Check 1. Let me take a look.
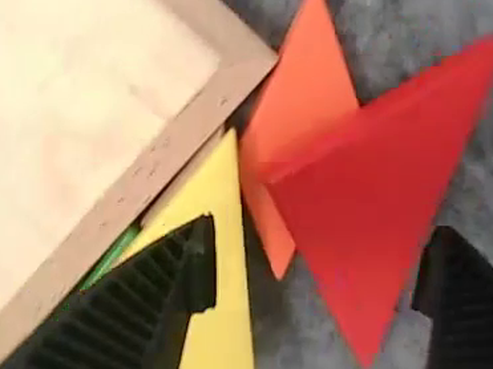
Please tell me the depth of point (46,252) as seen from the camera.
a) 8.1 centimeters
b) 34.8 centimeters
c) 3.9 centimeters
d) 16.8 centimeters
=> d
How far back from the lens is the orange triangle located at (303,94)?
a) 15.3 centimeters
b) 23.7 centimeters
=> a
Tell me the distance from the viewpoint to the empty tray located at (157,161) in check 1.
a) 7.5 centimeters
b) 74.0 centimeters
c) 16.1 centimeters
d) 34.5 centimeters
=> c
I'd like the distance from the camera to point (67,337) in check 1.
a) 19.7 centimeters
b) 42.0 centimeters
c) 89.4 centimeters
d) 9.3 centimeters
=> d
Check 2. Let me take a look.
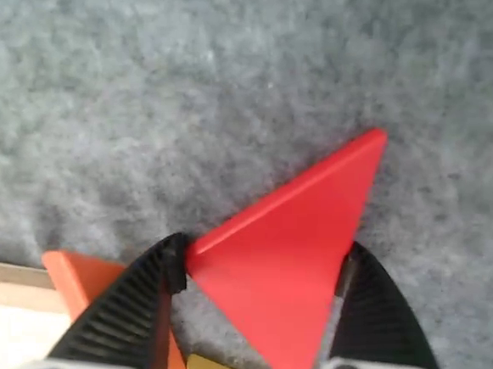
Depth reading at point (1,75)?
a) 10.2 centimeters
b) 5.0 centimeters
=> a
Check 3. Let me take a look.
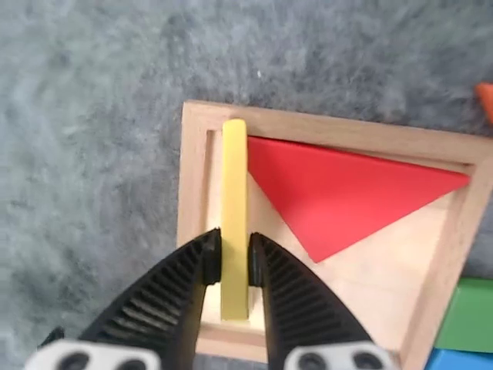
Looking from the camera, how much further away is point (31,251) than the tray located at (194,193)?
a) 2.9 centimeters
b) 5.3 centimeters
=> a
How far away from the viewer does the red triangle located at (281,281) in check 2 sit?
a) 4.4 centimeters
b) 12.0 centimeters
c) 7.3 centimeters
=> b
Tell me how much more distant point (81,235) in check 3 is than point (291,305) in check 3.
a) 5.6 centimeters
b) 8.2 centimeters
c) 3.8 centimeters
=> b
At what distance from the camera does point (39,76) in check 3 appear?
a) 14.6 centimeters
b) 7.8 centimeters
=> a
